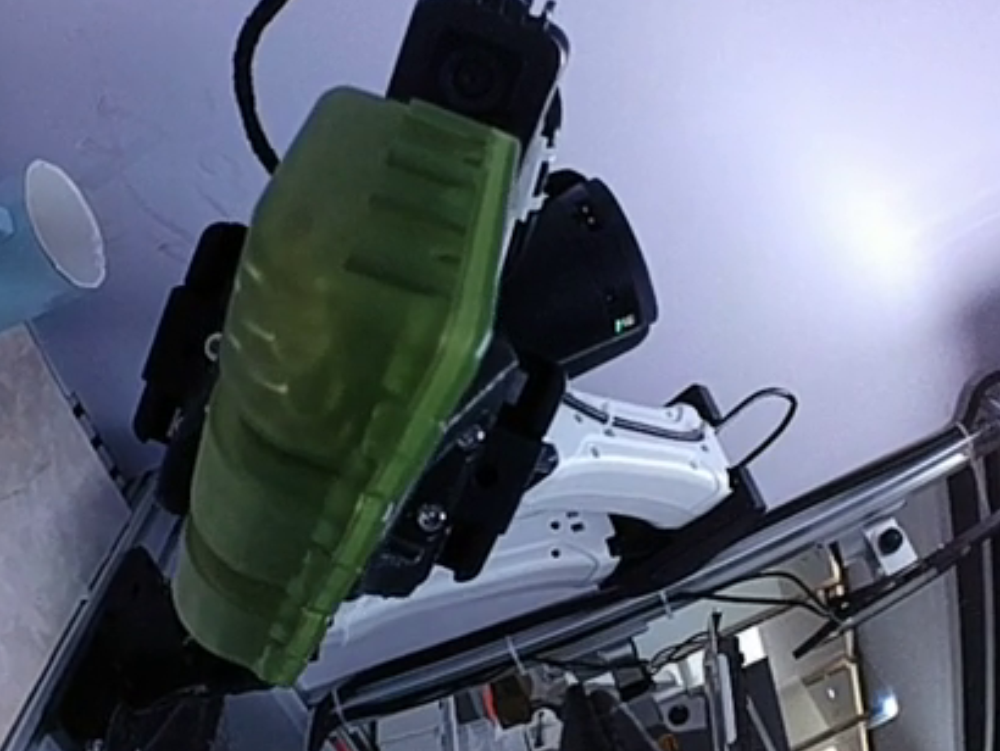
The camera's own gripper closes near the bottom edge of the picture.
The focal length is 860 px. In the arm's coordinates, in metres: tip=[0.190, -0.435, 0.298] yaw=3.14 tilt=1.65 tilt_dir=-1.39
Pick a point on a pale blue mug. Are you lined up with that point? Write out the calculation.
Pale blue mug: at (20, 249)
Spot straight below the gripper: left of the image
Error right in the image ≈ -0.078 m (as if seen from straight overhead; perspective puts the point's pixel right of the landing spot)
Error up in the image ≈ 0.352 m
Image right, in the arm's axes = (cos(yaw), sin(yaw)) = (cos(3.14), sin(3.14)) = (-1.000, 0.002)
Image up, in the arm's axes = (-sin(yaw), cos(yaw)) = (-0.002, -1.000)
Move = error right × image right + error up × image up = -0.078 × (-1.000, 0.002) + 0.352 × (-0.002, -1.000) = (0.077, -0.352) m
New position = tip + move = (0.190, -0.435) + (0.077, -0.352) = (0.267, -0.787) m
Length of the move = √(0.077² + (-0.352)²) = 0.360 m
Lined up (within 0.02 m)? 0.360 ≥ 0.02, so no
